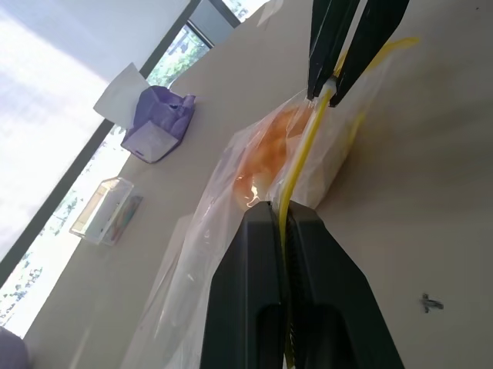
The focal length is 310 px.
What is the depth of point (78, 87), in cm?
79.5
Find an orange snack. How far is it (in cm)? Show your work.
Position in the image: (264, 157)
Endpoints: (238, 202), (293, 106)
Apparent size = √((293 - 238)² + (202 - 106)²) = 111 px
Actual size ≈ 7.5 cm
Distance from the camera = focal length × actual size / apparent size = 310 × 7.5 / 111 = 20.9 cm
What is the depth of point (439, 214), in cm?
13.5
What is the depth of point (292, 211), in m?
0.08
